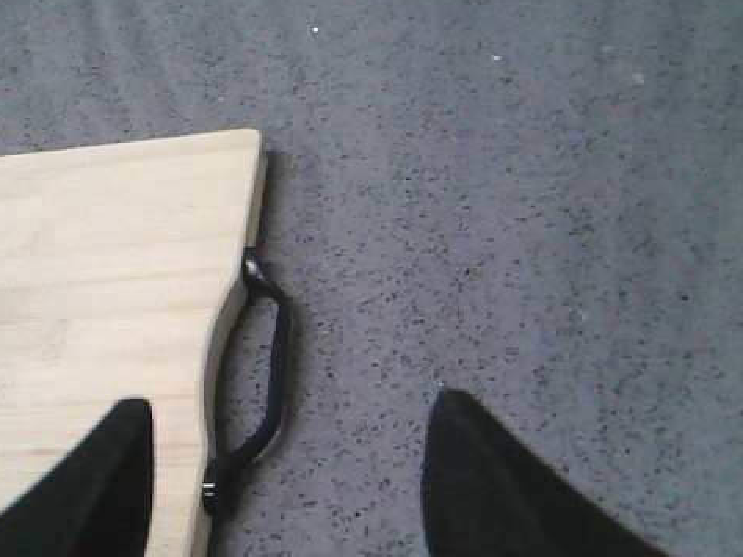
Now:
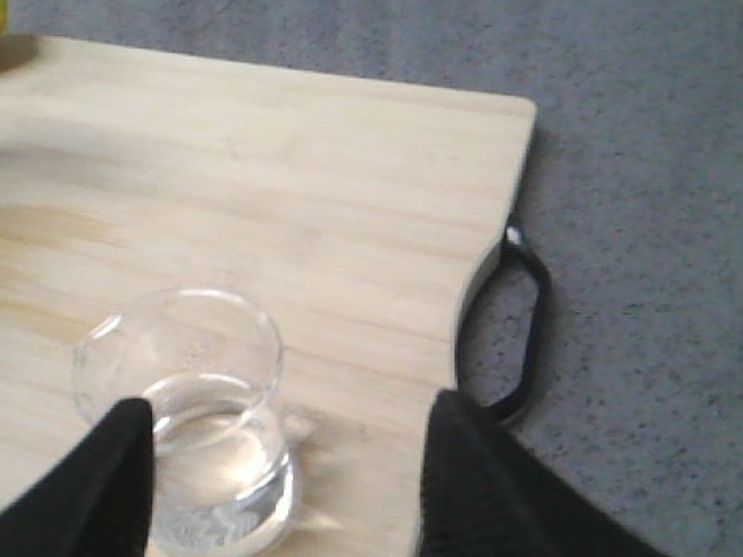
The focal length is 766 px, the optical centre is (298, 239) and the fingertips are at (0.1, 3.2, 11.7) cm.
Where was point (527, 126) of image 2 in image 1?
[253, 155]
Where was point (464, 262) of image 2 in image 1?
[208, 309]
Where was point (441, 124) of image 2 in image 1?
[176, 174]
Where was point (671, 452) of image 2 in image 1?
[408, 434]
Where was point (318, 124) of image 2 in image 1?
[60, 205]
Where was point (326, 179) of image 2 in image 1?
[72, 261]
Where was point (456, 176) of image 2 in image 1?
[194, 223]
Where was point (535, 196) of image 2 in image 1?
[276, 219]
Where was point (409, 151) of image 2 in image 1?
[149, 209]
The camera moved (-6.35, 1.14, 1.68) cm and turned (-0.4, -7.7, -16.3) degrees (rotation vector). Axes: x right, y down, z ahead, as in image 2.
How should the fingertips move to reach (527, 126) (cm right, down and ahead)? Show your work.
In image 1: (253, 155)
Lens distortion: small
Corrected for the turn = (253, 155) rotated by (0.4, 7.7, 16.3) degrees = (381, 155)
Disparity in x = 381 - 527 = -146 px
Pixels from centre = 381 - 298 = 83 px
Depth = (focal length * move right - pixels from centre * move ahead) / disparity = (766 * (-6.35) - 83 * 1.68) / (-146) = (-4864.1 - 139.44) / (-146) = -5003.54 / (-146) = 34.3 cm
Right of the camera = (x - centre x) * depth / focal length = (527 - 298) * 34.3 / 766 = 10.3 cm
Down from the camera = (y - centre y) * depth / focal length = (126 - 239) * 34.3 / 766 = -5.1 cm
From the fingertips = (right, down, depth) - fingertips = (10.3, -5.1, 34.3) - (0.1, 3.2, 11.7) = (10.2, -8.3, 22.6) cm
Between the fingers? no
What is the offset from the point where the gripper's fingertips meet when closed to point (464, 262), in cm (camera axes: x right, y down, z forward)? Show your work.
In image 1: (208, 309)
Lens distortion: small
Corrected for the turn = (208, 309) rotated by (0.4, 7.7, 16.3) degrees = (295, 290)
Disparity in x = 295 - 464 = -169 px
Pixels from centre = 295 - 298 = -3 px
Depth = (focal length * move right - pixels from centre * move ahead) / disparity = (766 * (-6.35) - (-3) * 1.68) / (-169) = (-4864.1 - (-5.04)) / (-169) = -4859.06 / (-169) = 28.8 cm
Right of the camera = (x - centre x) * depth / focal length = (464 - 298) * 28.8 / 766 = 6.2 cm
Down from the camera = (y - centre y) * depth / focal length = (262 - 239) * 28.8 / 766 = 0.9 cm
From the fingertips = (right, down, depth) - fingertips = (6.2, 0.9, 28.8) - (0.1, 3.2, 11.7) = (6.1, -2.3, 17.1) cm
Between the fingers? no
